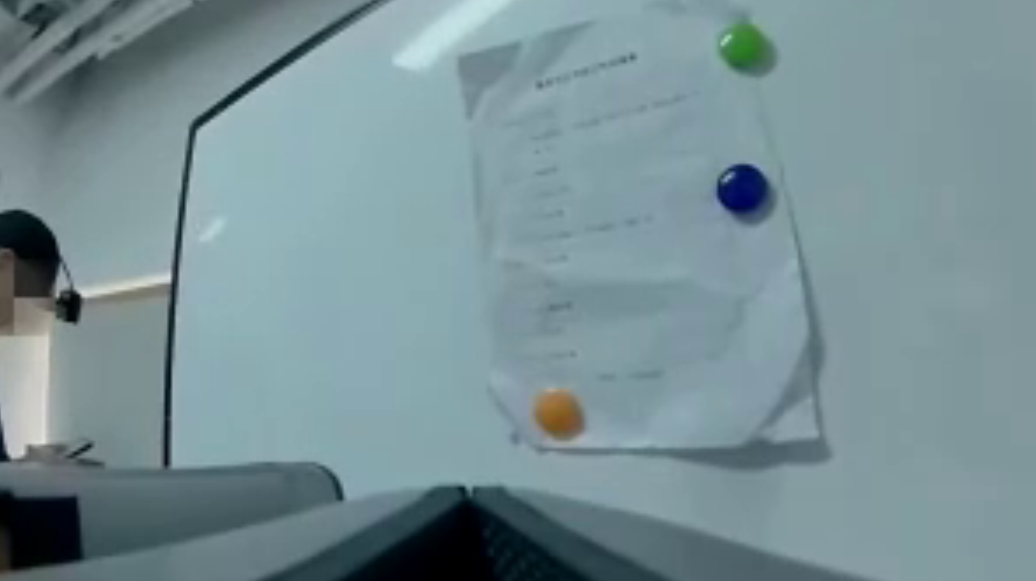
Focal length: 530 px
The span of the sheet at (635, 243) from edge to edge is 21.4 centimetres.
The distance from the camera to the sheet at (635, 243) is 32.6 centimetres.
